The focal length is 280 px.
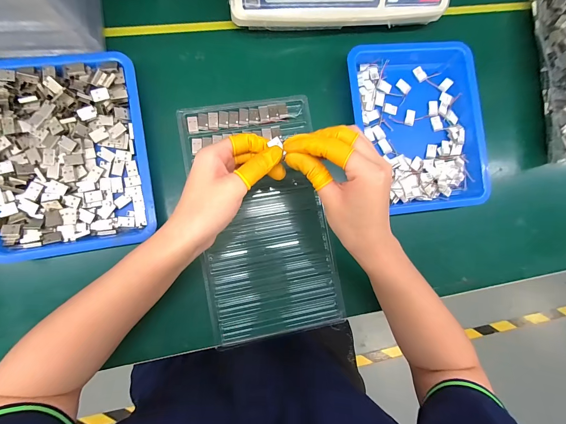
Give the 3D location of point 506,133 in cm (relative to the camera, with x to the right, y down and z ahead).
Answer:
(34.4, -12.1, 43.1)

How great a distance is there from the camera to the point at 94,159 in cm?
32.5

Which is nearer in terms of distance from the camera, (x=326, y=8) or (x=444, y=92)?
(x=326, y=8)

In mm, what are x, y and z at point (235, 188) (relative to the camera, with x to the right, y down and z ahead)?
(-39, -19, 229)

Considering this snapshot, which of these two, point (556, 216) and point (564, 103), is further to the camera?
point (556, 216)

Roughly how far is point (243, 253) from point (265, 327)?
97mm

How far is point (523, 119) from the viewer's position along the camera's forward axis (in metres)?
0.417

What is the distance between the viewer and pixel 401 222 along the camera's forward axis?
40.7 cm

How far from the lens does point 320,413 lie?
0.834 feet

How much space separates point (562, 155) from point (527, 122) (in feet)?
0.231

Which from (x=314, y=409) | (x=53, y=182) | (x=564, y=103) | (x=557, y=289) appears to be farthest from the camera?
(x=557, y=289)

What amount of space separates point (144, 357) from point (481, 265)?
0.448 meters

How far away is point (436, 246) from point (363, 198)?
233 millimetres

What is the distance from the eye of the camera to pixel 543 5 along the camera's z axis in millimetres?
379

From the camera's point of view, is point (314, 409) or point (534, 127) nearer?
point (314, 409)

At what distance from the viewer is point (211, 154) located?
23.8 cm

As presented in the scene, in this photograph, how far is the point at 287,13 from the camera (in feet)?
1.089

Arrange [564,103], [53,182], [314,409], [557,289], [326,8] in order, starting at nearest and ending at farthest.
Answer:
[314,409] → [53,182] → [326,8] → [564,103] → [557,289]

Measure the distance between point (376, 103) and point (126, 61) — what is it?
0.307 m

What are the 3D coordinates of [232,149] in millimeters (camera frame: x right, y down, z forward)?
(-46, -57, 253)

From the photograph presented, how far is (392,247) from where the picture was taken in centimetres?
26.4

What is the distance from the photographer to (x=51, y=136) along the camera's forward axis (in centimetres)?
31.0

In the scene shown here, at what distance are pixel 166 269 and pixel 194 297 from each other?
0.127 meters
